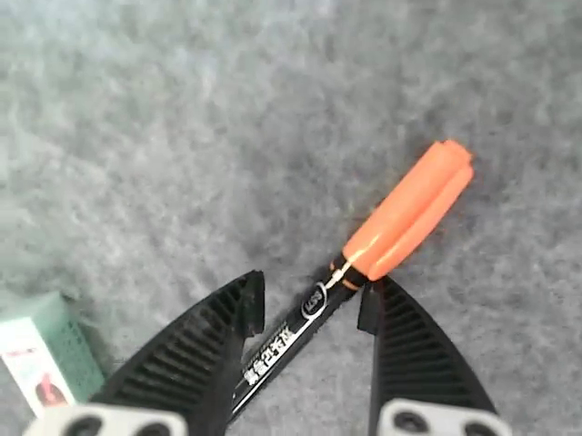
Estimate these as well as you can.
From the camera's point of view, is the point at (151, 296) more than 0.06 metres away? Yes or no?
Yes.
Please determine how far apart the point at (236, 333) and the point at (151, 296) are.
0.041 metres.
i need the depth for the point at (467, 272)
0.124 metres.
